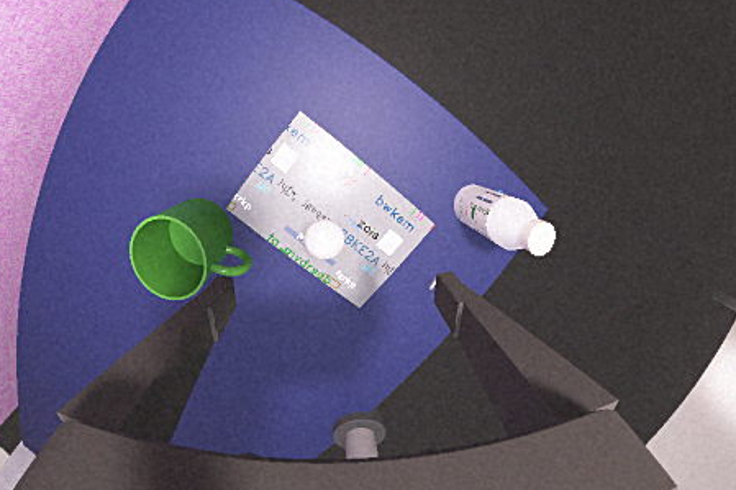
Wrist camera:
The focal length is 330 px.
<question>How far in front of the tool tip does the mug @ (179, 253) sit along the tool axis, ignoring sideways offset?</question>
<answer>22.5 cm</answer>
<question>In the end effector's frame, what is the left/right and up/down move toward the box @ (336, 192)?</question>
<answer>Right: 0.4 cm, up: 1.7 cm</answer>
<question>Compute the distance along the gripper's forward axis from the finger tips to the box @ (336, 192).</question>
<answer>20.6 cm</answer>
